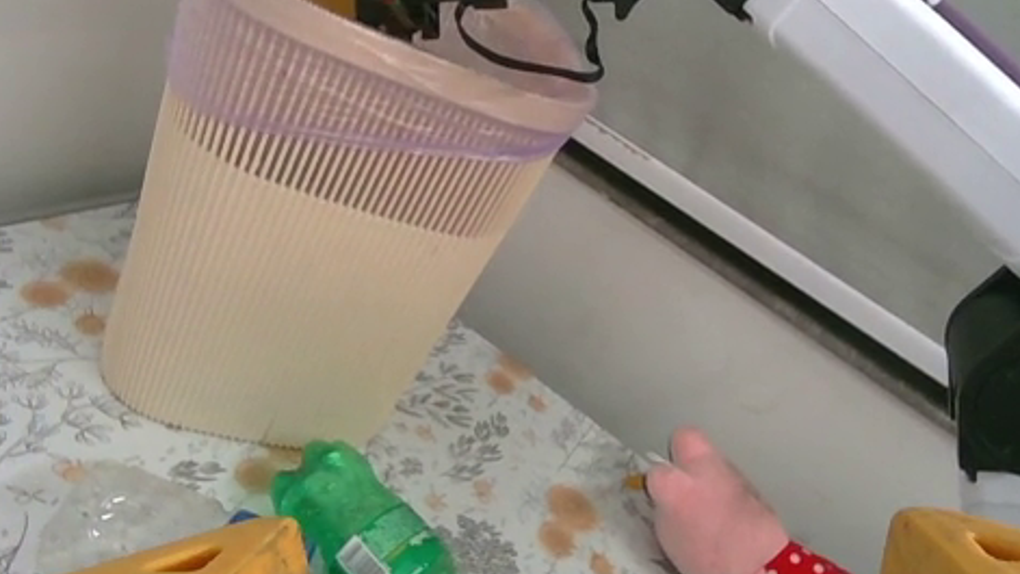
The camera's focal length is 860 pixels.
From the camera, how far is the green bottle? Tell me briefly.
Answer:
The camera depth at the green bottle is 47.2cm.
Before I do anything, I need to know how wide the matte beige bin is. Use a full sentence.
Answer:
Side to side, the width of the matte beige bin is about 20.2cm.
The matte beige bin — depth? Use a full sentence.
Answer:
Judging by eye, the matte beige bin is 46.4cm from the camera.
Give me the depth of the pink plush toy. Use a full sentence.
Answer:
The camera sees the pink plush toy at a depth of 62.8cm.
